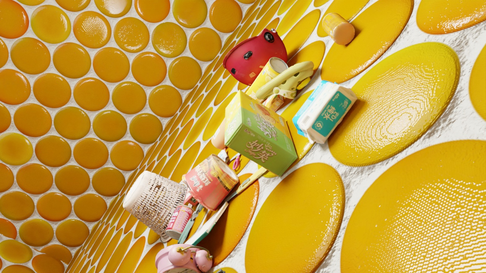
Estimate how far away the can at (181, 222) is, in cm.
109.2
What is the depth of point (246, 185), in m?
0.91
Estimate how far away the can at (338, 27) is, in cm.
95.0
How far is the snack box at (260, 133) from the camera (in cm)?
85.3
